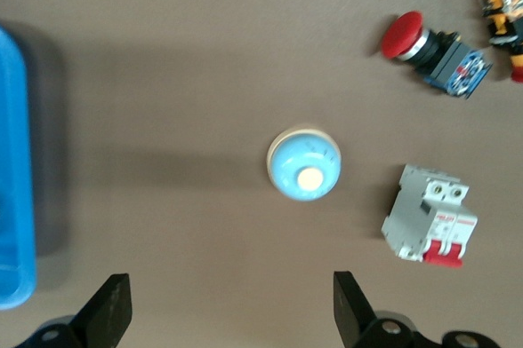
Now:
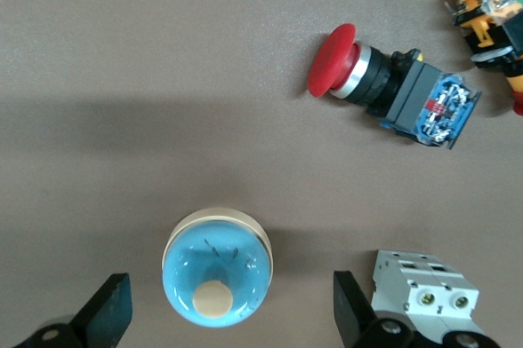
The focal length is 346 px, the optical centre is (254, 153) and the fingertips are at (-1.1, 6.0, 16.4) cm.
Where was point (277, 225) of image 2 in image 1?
[343, 140]
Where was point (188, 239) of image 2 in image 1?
[294, 142]
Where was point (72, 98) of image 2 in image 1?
[217, 45]
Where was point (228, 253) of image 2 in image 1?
[320, 152]
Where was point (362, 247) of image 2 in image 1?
[395, 161]
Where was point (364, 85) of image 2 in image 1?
[420, 53]
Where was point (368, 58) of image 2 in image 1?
[427, 36]
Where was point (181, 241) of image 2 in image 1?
[290, 143]
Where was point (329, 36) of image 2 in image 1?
[401, 17]
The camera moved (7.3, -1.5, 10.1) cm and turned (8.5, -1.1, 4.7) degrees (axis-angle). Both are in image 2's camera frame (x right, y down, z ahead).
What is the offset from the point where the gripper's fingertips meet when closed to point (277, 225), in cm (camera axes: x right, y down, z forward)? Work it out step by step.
In image 1: (343, 140)
Lens distortion: small
Without the rotation = (343, 140) rotated by (-8.5, 1.1, -4.7) degrees = (351, 184)
Disparity in x = 351 − 277 = 74 px
Pixels from centre = 351 − 254 = 97 px
Depth = (focal length × move right − pixels from centre × move ahead) ÷ disparity = (346 × 7.3 − 97 × 10.1) ÷ 74 = (2525.8 − 979.7) ÷ 74 = 1546.1 ÷ 74 = 20.9 cm
Right of the camera = (x − centre x) × depth ÷ focal length = (277 − 254) × 20.9 ÷ 346 = 1.4 cm
Down from the camera = (y − centre y) × depth ÷ focal length = (225 − 153) × 20.9 ÷ 346 = 4.3 cm
Offset = (right, down, depth) − fingertips = (1.4, 4.3, 20.9) − (-1.1, 6.0, 16.4) = (2.5, -1.7, 4.5) cm
Between the fingers? no
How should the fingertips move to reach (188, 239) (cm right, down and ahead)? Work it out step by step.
In image 1: (294, 142)
Lens distortion: small
Without the rotation = (294, 142) rotated by (-8.5, 1.1, -4.7) degrees = (302, 190)
Disparity in x = 302 − 188 = 114 px
Pixels from centre = 302 − 254 = 48 px
Depth = (focal length × move right − pixels from centre × move ahead) ÷ disparity = (346 × 7.3 − 48 × 10.1) ÷ 114 = (2525.8 − 484.8) ÷ 114 = 2041 ÷ 114 = 17.9 cm
Right of the camera = (x − centre x) × depth ÷ focal length = (188 − 254) × 17.9 ÷ 346 = -3.4 cm
Down from the camera = (y − centre y) × depth ÷ focal length = (239 − 153) × 17.9 ÷ 346 = 4.4 cm
Offset = (right, down, depth) − fingertips = (-3.4, 4.4, 17.9) − (-1.1, 6.0, 16.4) = (-2.3, -1.6, 1.5) cm
Between the fingers? no
